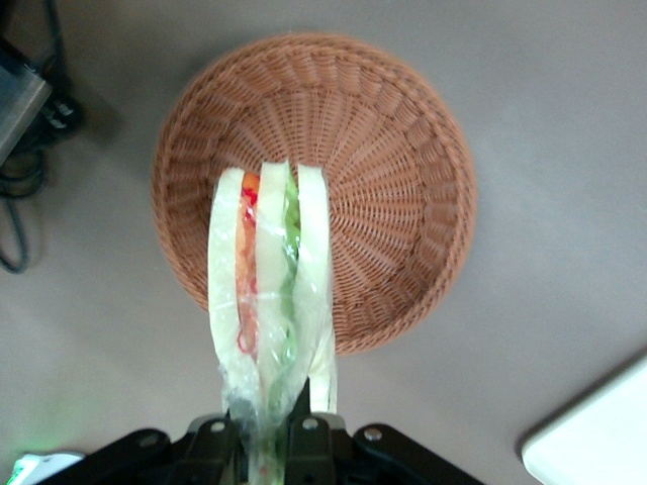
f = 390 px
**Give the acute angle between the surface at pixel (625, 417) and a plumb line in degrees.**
87

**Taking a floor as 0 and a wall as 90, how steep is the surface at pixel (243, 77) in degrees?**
58

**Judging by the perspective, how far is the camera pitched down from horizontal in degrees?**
71

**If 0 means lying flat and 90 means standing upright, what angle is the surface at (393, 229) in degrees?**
4

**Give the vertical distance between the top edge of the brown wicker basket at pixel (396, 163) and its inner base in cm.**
4.4

